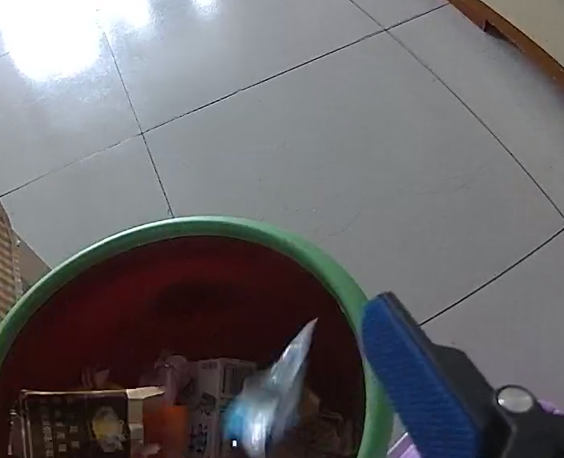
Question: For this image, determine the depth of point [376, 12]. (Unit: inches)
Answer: 42 in

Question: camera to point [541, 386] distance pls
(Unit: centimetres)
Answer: 62 cm

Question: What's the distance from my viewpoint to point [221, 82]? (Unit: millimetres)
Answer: 1021 mm

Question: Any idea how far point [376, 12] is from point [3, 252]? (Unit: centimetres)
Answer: 100 cm

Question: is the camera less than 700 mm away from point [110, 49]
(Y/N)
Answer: N

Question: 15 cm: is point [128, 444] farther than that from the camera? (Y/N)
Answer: Y

